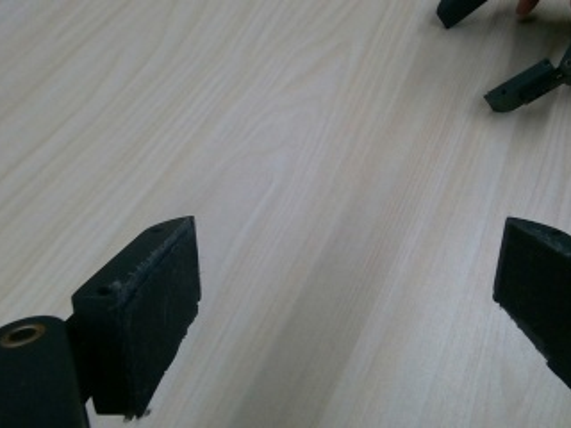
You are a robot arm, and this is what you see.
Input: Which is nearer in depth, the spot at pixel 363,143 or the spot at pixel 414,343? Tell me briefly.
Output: Should be the spot at pixel 414,343.
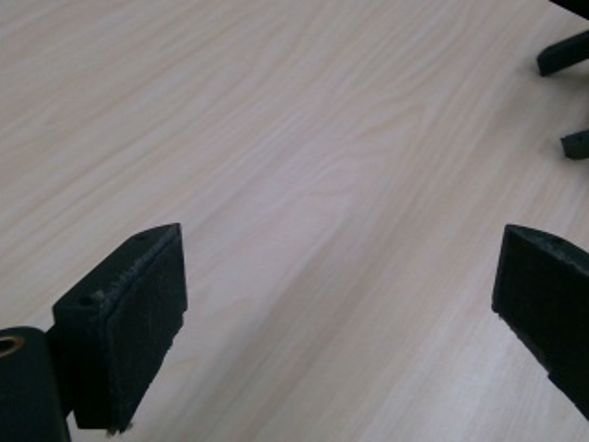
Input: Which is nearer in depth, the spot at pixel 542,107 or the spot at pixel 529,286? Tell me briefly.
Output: Should be the spot at pixel 529,286.
